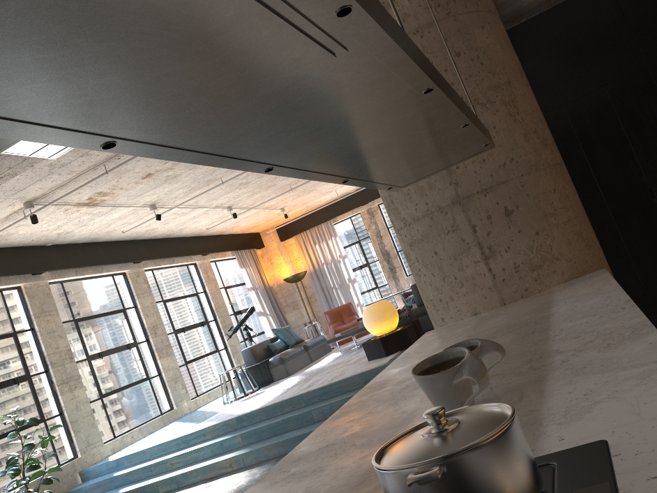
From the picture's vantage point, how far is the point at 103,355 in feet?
32.1

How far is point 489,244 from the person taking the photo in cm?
324

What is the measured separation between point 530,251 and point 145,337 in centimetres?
884

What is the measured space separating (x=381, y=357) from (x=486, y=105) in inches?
189

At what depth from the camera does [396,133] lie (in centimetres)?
189

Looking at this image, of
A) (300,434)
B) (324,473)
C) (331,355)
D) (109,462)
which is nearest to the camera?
(324,473)

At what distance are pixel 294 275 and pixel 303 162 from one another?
42.2 feet

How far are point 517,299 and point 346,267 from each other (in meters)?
12.0

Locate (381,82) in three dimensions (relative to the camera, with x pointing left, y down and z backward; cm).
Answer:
(-12, -36, -137)

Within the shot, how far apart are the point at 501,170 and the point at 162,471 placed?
608 centimetres

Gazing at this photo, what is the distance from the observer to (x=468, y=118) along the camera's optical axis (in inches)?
81.9

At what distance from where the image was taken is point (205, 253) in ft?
42.7

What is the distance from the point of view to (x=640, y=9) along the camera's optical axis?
5186mm

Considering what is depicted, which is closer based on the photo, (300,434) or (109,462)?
(300,434)

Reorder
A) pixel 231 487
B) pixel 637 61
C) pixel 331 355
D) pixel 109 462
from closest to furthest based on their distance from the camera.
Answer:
1. pixel 637 61
2. pixel 231 487
3. pixel 109 462
4. pixel 331 355

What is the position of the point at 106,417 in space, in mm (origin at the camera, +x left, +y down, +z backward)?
(3325, 2563, -9360)

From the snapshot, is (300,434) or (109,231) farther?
(109,231)

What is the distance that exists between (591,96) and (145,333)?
325 inches

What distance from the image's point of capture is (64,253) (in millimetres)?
9482

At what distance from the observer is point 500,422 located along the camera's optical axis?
798 millimetres

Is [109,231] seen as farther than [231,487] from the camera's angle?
Yes

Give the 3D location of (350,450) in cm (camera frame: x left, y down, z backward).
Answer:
(-5, 48, -148)

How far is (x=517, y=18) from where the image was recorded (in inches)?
230
